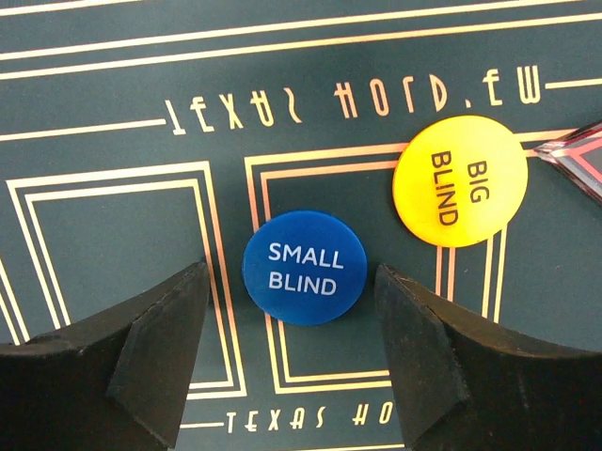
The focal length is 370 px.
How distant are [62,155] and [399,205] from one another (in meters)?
0.127

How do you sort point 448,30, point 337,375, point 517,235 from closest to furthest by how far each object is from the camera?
1. point 448,30
2. point 517,235
3. point 337,375

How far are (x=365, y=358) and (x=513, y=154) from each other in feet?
0.333

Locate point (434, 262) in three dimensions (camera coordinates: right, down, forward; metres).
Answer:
(0.054, 0.015, 0.148)

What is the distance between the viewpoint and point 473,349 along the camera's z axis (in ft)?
0.223

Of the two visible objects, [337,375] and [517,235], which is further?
[337,375]

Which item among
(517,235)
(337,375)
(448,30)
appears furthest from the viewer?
(337,375)

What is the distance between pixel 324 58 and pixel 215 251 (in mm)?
82

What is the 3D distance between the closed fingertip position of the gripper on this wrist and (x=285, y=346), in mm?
36

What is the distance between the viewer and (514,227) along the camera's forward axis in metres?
0.143

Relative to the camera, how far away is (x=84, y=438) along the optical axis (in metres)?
0.066

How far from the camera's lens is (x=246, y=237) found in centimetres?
14.6

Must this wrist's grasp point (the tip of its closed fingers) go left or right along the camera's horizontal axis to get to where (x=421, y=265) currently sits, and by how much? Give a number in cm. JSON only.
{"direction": "right", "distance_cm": 5.2}

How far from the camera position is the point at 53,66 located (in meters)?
0.127

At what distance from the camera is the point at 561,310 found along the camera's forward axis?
0.154m

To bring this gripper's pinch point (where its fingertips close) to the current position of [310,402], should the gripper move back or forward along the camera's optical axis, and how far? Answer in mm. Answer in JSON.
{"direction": "forward", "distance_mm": 21}

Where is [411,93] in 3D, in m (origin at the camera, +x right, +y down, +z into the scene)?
(0.039, -0.046, 0.129)

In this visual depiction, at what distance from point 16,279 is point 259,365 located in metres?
0.108

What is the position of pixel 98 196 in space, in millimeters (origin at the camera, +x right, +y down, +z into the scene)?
(-77, -11, 141)

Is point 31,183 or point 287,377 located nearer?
point 31,183

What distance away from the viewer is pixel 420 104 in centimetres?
13.0

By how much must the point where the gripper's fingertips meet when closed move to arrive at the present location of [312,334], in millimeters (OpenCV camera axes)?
(9, 28, 9)

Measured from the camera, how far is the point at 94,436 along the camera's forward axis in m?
0.069

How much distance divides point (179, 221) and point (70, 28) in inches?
2.94

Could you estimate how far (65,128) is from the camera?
0.133m

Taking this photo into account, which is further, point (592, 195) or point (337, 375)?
point (337, 375)

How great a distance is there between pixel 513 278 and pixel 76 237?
0.177 metres
